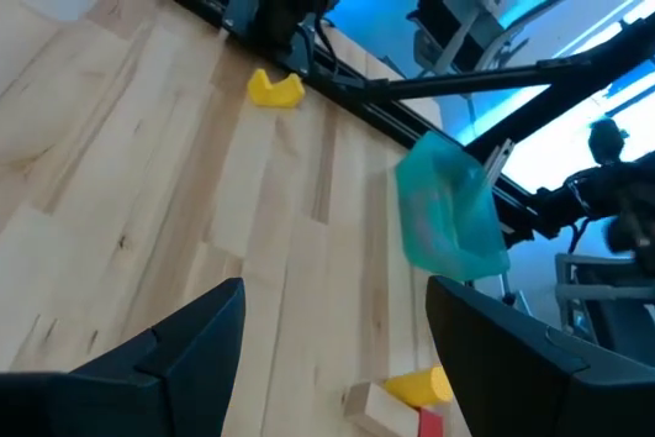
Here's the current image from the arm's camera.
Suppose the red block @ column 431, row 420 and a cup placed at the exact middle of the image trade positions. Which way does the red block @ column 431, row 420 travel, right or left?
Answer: left
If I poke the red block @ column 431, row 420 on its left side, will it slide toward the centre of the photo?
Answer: no
